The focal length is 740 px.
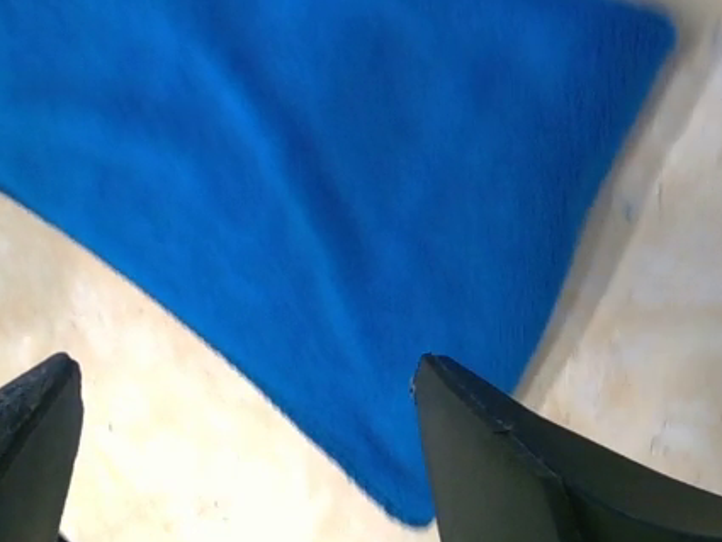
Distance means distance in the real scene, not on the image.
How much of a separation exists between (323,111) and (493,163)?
5.6cm

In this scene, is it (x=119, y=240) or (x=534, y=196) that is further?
(x=119, y=240)

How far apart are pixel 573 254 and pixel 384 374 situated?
0.221ft

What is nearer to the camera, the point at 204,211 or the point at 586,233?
the point at 586,233

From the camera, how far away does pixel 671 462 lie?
0.193 metres

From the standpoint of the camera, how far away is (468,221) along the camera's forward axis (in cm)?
20.6

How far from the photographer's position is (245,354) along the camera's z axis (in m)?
0.262

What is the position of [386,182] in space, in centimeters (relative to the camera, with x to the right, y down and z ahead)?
(0.7, -2.6, 21.7)

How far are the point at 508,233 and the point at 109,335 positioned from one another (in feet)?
0.629

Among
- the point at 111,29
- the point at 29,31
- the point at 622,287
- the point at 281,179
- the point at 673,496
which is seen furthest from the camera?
the point at 29,31

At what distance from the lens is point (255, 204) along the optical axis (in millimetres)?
244

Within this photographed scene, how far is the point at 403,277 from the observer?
219mm

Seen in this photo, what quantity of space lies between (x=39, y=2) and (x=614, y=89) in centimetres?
23.3

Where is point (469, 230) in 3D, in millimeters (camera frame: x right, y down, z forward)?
(29, -11, 206)

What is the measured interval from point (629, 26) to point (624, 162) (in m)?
0.032

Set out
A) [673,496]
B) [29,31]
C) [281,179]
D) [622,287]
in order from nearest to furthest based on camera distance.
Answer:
[673,496], [622,287], [281,179], [29,31]

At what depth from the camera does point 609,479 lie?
3.42 inches

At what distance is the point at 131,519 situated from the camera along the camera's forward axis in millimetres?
330

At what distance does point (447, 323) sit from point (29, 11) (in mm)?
223

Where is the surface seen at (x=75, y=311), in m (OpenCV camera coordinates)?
(-0.132, 0.019, 0.326)

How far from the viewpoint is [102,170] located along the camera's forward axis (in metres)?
0.285

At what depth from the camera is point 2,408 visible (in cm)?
10.3
